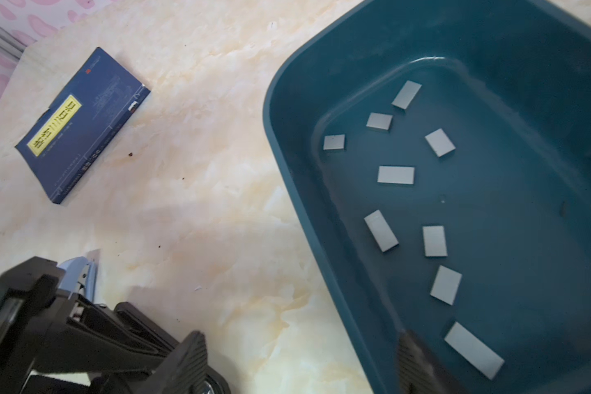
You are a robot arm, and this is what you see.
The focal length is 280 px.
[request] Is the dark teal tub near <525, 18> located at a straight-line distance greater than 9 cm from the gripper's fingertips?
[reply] Yes.
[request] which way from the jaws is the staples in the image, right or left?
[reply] right
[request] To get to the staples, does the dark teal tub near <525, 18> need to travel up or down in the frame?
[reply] down
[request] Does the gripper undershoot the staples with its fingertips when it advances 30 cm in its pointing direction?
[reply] No.
